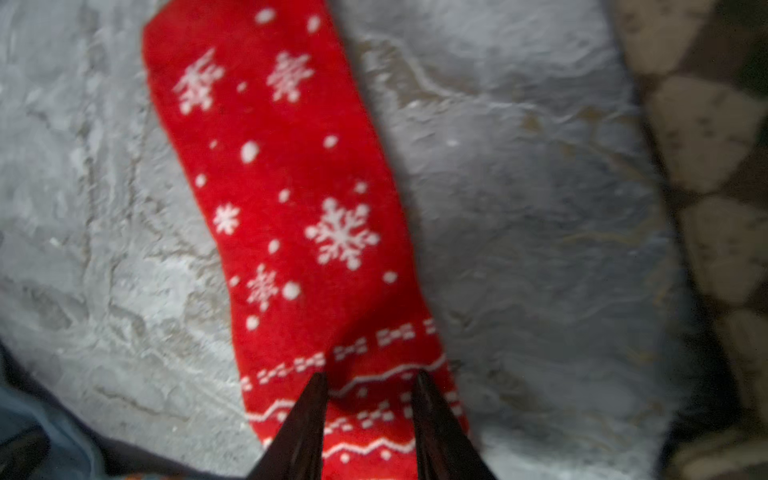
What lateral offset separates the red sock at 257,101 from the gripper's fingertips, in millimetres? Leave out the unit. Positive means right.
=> -44
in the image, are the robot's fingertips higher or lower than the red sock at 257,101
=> lower
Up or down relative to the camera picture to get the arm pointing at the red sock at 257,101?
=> up
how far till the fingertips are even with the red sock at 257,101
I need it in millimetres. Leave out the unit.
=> 46
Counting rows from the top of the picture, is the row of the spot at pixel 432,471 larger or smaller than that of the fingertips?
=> larger
